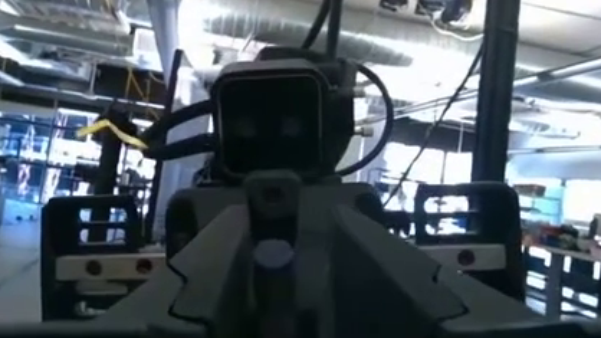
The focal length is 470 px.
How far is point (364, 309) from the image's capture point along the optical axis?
88 millimetres

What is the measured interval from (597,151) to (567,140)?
0.938 ft

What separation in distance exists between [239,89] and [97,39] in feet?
16.16

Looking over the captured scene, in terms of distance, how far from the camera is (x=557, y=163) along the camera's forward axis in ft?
17.06

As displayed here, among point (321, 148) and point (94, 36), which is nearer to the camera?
point (321, 148)

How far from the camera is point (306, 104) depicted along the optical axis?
195 millimetres

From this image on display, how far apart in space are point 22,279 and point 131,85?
2.37m

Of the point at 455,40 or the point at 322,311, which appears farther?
the point at 455,40

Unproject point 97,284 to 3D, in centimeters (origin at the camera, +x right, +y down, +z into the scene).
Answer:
(-7.9, 4.5, 17.4)

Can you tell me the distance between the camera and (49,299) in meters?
0.17

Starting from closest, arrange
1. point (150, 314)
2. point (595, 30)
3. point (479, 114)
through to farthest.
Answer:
point (150, 314) → point (479, 114) → point (595, 30)

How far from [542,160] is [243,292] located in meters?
5.73

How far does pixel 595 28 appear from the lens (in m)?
4.05

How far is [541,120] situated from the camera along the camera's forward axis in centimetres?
524.6

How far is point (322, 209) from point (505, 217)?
7.3 cm

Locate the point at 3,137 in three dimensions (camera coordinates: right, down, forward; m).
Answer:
(-3.382, -0.356, 4.925)

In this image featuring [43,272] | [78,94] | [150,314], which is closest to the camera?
[150,314]

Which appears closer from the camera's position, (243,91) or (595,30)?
(243,91)

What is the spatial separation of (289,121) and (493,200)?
0.08m

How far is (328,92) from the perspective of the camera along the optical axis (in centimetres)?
19.6

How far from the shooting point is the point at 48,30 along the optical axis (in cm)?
433.0

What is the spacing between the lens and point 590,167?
510.1 centimetres

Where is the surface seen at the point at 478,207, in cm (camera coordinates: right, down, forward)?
(6.7, 1.5, 18.7)
